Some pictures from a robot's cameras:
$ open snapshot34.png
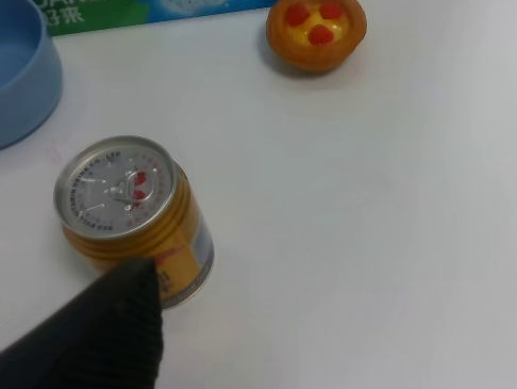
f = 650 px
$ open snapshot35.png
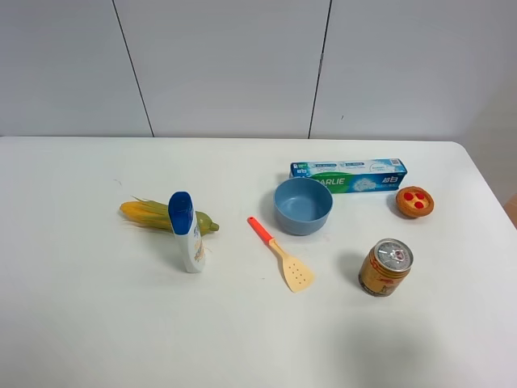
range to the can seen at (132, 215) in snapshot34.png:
0.319 m.
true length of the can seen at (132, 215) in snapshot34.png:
0.100 m.
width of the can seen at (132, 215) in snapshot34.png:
0.063 m.
